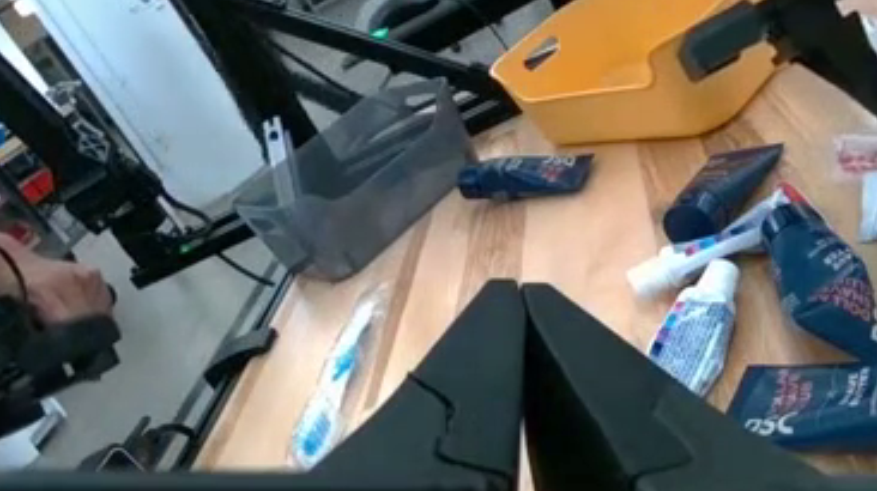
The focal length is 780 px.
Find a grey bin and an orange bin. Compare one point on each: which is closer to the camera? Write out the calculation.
Grey bin: at (327, 223), depth ≈ 63.1 cm
Orange bin: at (593, 56), depth ≈ 70.0 cm
Depths: 63.1 < 70.0
Closer: grey bin
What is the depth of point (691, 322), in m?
0.346
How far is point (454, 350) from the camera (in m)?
0.080
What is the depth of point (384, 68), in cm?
80.1
